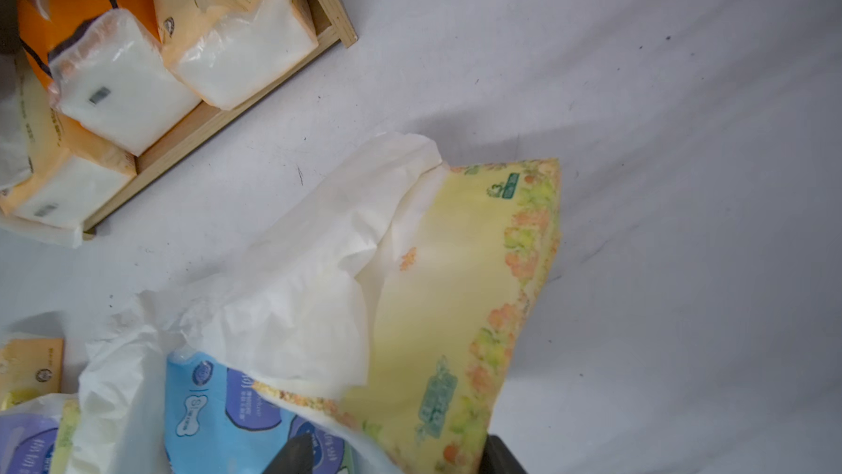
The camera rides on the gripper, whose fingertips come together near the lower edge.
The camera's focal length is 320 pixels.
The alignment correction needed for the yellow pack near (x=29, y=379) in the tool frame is 33.1 centimeters left and 11.8 centimeters down.
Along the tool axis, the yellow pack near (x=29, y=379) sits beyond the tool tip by 14.7 centimeters.
